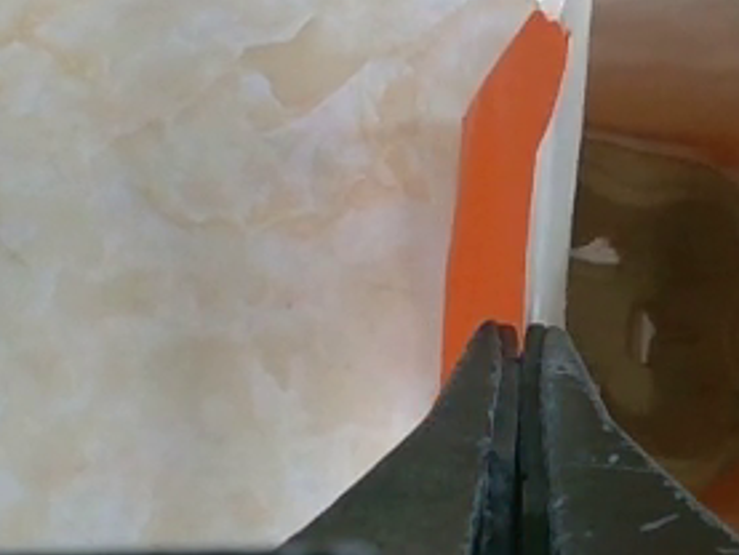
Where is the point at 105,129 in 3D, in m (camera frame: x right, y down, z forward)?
(-0.087, -0.050, 0.401)

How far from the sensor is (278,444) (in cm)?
39.8

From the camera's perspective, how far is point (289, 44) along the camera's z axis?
0.40 meters

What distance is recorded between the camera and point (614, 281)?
0.36 m

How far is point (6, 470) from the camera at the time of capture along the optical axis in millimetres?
394

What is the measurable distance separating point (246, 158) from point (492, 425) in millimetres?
305

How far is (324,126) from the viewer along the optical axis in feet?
1.32

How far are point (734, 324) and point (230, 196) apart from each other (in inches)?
6.87

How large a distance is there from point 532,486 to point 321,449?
1.008 ft

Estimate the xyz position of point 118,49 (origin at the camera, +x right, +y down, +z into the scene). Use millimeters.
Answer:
(-84, -78, 402)

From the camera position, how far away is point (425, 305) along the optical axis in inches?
15.79

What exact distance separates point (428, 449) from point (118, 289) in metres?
0.31

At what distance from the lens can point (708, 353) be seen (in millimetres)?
366

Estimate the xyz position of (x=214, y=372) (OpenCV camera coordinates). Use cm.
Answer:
(-5.0, 3.1, 39.8)

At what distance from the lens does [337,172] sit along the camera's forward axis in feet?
1.32

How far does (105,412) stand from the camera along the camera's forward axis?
396mm

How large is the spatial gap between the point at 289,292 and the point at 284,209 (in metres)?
0.03
